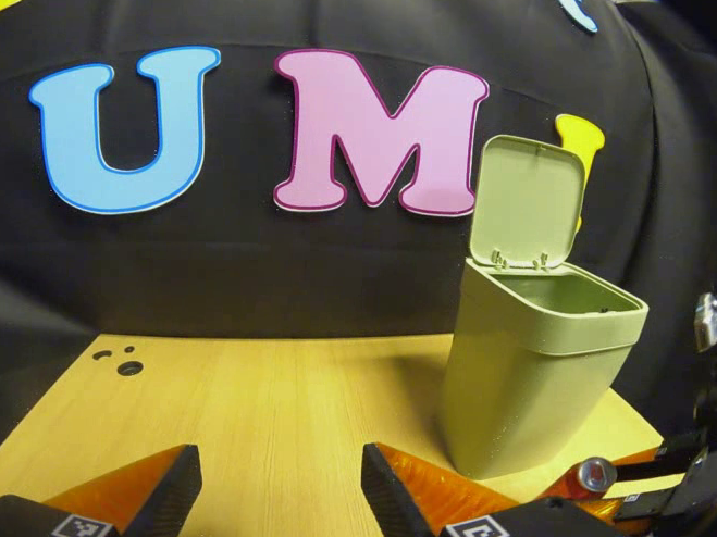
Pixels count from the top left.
Estimate depth: point (341,199).
1) 53.6 cm
2) 27.8 cm
Answer: 1) 53.6 cm
From the camera's point of view, which is nearer: point (280,395) or point (94,458)?
1) point (280,395)
2) point (94,458)
Answer: 2) point (94,458)
What is the depth value of point (466,209)?
1) 116.1 cm
2) 231.9 cm
3) 58.1 cm
4) 463.5 cm
Answer: 3) 58.1 cm
